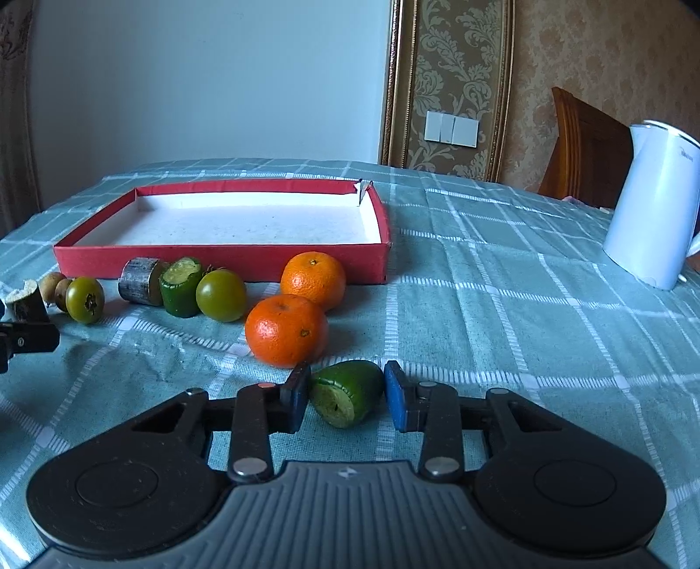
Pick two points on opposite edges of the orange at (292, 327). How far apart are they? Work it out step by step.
Physical span: about 4.4 cm
Edges: (248, 343), (325, 317)
Span in pixels = sqrt((325 - 248)^2 + (343 - 317)^2) = 81 px
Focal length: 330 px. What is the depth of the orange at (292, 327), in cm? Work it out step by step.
Depth = focal length * physical span / span in pixels = 330 * 4.4 / 81 = 17.9 cm
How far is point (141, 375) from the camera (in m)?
0.159
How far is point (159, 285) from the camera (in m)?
0.204
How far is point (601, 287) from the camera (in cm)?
28.9
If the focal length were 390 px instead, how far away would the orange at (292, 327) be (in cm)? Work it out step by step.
Depth = focal length * physical span / span in pixels = 390 * 4.4 / 81 = 21.2 cm
